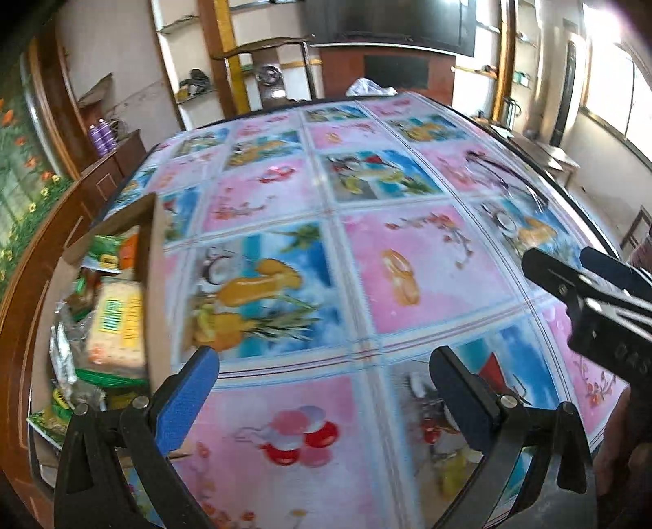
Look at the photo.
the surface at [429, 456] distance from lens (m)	0.110
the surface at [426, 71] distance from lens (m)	1.269
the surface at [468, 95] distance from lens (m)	1.446
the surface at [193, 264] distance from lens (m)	0.222
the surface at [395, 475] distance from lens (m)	0.106
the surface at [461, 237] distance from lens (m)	0.213
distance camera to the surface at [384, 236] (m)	0.220
